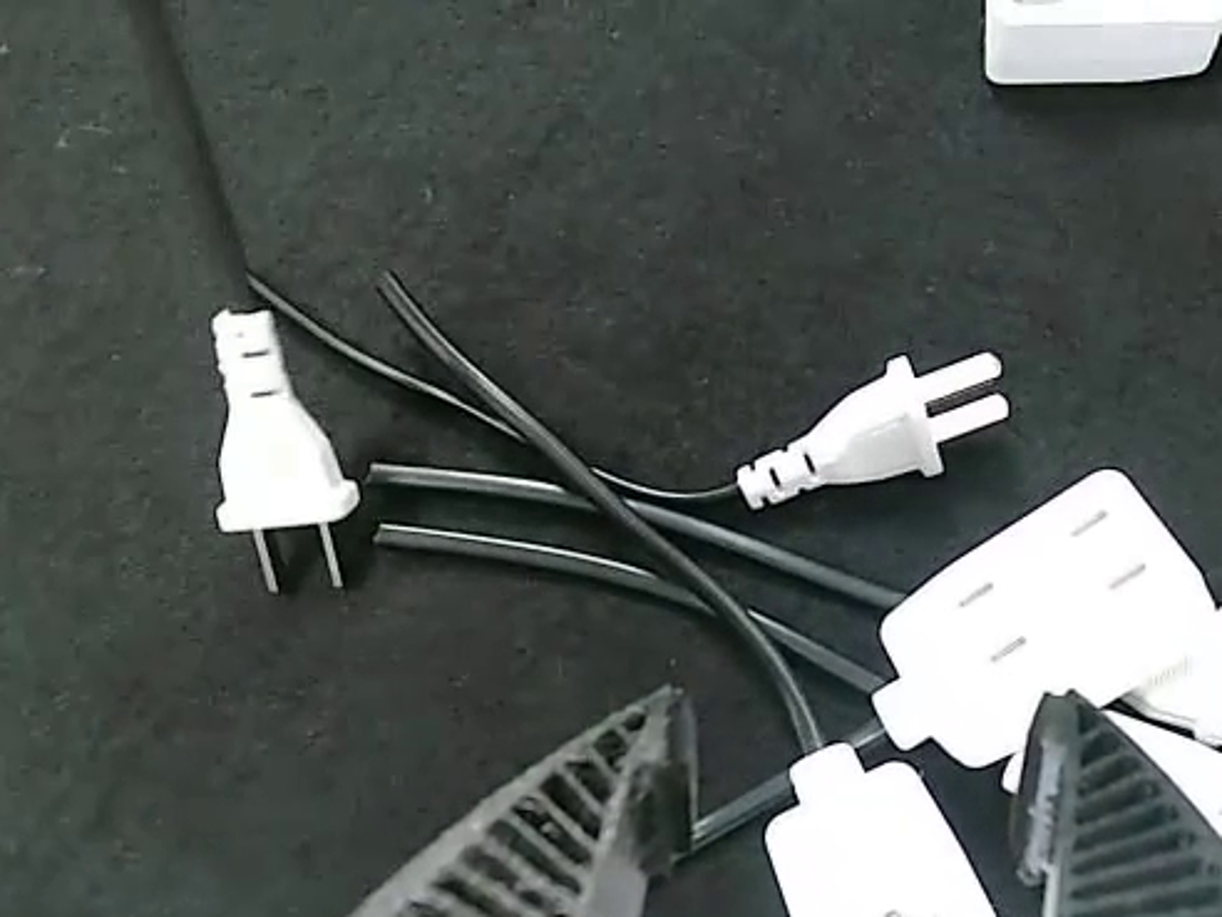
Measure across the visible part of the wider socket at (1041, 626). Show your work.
Actual size ≈ 5.5 cm
Opposite edges: (886, 724), (1176, 543)
Size in the image = √((1176 − 886)² + (724 − 543)²) = 342 px
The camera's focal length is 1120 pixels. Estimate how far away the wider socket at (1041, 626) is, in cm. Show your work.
Distance = focal length × actual size ÷ size in the image = 1120 × 5.5 ÷ 342 = 18.0 cm
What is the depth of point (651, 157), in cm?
25.1
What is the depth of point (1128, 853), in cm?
10.5
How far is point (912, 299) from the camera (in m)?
0.236
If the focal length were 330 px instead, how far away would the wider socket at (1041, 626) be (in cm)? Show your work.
Distance = focal length × actual size ÷ size in the image = 330 × 5.5 ÷ 342 = 5.3 cm
